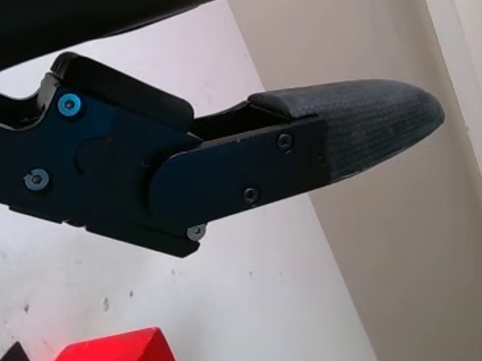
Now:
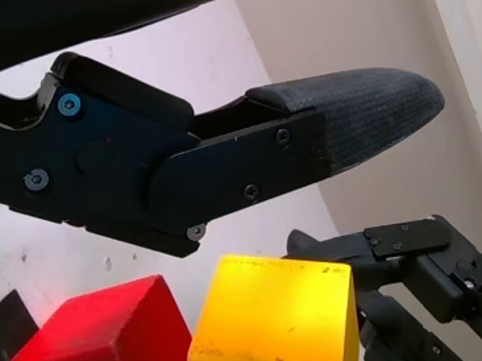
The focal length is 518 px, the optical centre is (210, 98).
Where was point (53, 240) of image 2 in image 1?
[53, 285]
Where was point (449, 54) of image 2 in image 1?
[444, 71]
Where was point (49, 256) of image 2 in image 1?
[50, 303]
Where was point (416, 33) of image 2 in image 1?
[412, 49]
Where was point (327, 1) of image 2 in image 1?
[325, 16]
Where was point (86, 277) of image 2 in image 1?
[85, 319]
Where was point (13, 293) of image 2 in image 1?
[16, 345]
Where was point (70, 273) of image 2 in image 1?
[70, 317]
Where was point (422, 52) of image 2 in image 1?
[417, 68]
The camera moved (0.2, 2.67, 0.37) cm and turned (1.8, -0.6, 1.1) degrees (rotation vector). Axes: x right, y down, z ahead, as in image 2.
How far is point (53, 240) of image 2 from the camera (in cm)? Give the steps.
Match in image 1: (53, 285)
Lens distortion: small
With the camera's turn undone = (53, 285) rotated by (-1.8, 0.6, -1.1) degrees = (61, 306)
Shift in y = 306 - 240 = 66 px
Pixels from centre = 306 - 98 = 208 px
Depth = (focal length · move down - pixels from centre · move ahead) / shift = (518 · 2.67 - 208 · 0.37) / 66 = (1383.06 - 76.96) / 66 = 1306.1 / 66 = 19.8 cm
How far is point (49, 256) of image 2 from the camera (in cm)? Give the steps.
Match in image 1: (50, 303)
Lens distortion: small
With the camera's turn undone = (50, 303) rotated by (-1.8, 0.6, -1.1) degrees = (58, 324)
Shift in y = 324 - 256 = 68 px
Pixels from centre = 324 - 98 = 226 px
Depth = (focal length · move down - pixels from centre · move ahead) / shift = (518 · 2.67 - 226 · 0.37) / 68 = (1383.06 - 83.62) / 68 = 1299.44 / 68 = 19.1 cm
